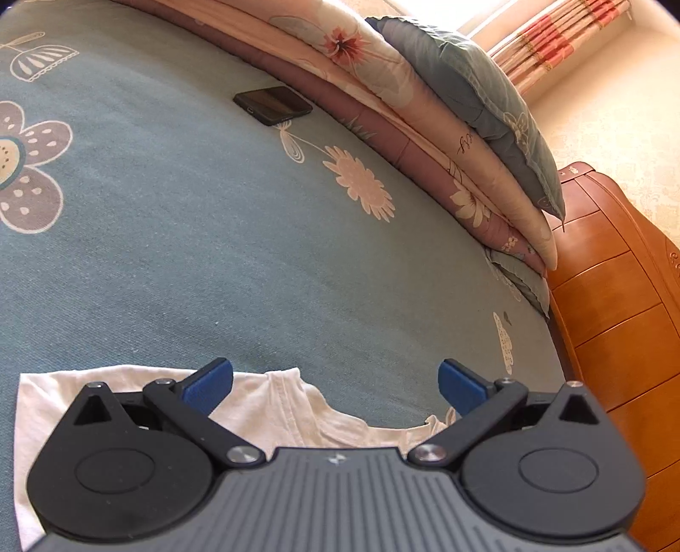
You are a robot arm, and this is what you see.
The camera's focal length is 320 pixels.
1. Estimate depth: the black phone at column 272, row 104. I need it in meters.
0.420
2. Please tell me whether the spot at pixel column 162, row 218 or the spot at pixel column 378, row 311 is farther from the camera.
spot at pixel column 378, row 311
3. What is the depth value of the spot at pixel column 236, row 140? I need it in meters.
0.325
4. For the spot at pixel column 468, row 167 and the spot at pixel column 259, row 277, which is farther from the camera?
spot at pixel column 468, row 167
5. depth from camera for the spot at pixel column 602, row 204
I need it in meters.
0.991
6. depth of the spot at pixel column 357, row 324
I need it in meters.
0.303
